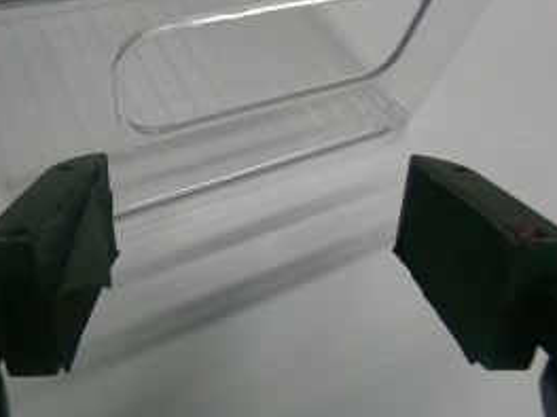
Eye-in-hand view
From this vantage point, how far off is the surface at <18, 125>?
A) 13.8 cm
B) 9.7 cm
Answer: B) 9.7 cm
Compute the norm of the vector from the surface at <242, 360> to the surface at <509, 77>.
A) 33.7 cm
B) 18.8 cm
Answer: B) 18.8 cm
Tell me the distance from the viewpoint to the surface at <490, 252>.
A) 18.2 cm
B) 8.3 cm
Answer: B) 8.3 cm
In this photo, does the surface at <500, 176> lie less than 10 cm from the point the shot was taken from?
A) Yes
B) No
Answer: B) No
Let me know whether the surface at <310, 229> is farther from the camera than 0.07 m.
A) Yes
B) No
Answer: A) Yes
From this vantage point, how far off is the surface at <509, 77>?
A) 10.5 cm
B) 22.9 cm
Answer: B) 22.9 cm
